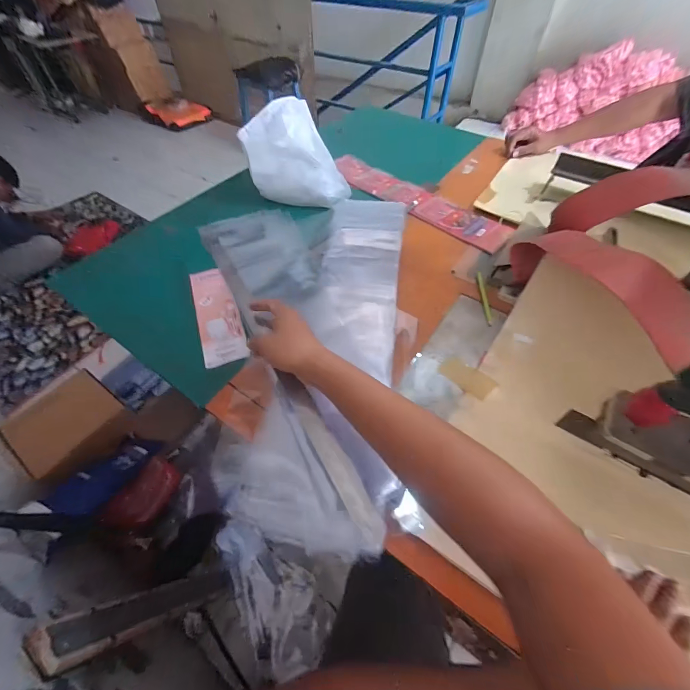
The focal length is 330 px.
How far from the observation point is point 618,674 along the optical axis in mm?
181

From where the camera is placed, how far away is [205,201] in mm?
826

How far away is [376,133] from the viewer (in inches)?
49.07

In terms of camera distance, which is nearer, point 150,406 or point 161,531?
point 161,531

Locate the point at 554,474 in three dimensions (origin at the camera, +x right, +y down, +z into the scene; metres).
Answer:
(0.271, 0.167, 0.422)

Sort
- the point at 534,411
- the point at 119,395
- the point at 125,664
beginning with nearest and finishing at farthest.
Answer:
the point at 534,411 → the point at 125,664 → the point at 119,395

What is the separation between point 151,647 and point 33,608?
0.261 metres

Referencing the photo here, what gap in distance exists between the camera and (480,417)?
0.477 m

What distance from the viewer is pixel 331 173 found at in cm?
80.0

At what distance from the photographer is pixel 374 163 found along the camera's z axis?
1.303m

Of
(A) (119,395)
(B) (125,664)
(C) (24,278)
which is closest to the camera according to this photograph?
(B) (125,664)

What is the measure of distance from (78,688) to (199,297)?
2.289 feet

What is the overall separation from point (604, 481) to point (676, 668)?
0.901ft

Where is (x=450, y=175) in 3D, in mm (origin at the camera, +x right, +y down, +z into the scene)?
(299, -478, 920)

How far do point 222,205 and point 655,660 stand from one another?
3.169 ft

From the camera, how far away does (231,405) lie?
50.0 cm

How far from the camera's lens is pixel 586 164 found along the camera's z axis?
2.545ft

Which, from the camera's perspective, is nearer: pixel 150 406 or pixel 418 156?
pixel 150 406

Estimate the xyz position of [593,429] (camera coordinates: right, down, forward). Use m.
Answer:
(0.313, 0.107, 0.411)

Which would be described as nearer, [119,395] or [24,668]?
[24,668]

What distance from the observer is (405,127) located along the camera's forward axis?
125.3 centimetres

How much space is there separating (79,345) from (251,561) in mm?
1336

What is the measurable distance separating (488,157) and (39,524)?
61.14 inches
